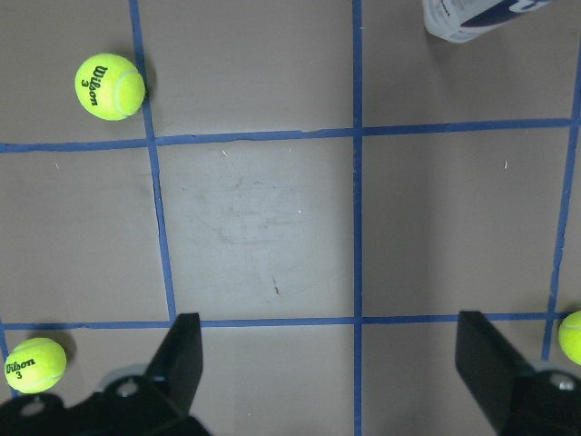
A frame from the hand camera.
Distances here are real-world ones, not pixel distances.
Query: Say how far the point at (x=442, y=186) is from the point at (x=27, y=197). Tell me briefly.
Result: It's about 19.7 in.
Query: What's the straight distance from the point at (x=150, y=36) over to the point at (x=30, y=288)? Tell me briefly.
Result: approx 14.0 in
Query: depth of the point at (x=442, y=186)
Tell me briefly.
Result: Close to 19.5 in.
